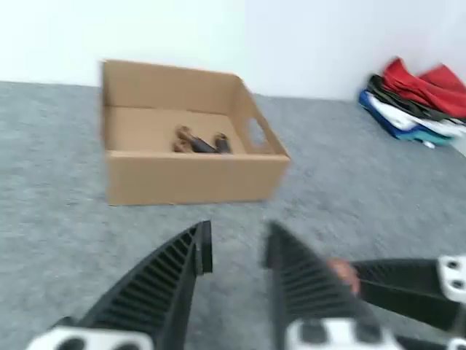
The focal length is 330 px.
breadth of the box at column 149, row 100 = 20.5 centimetres
